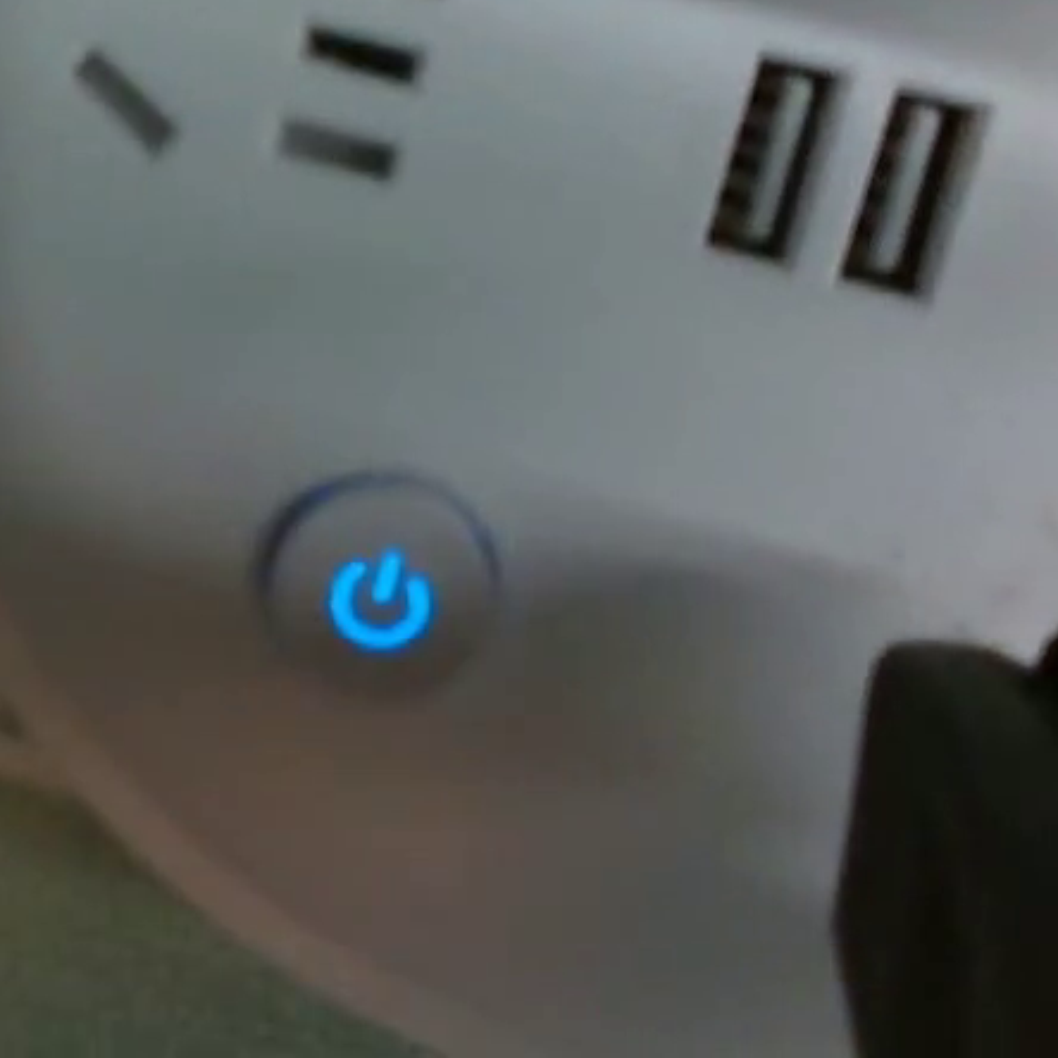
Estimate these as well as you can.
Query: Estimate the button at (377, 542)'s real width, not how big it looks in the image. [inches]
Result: 0.6 inches.
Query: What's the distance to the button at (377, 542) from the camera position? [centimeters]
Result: 14.4 centimeters.
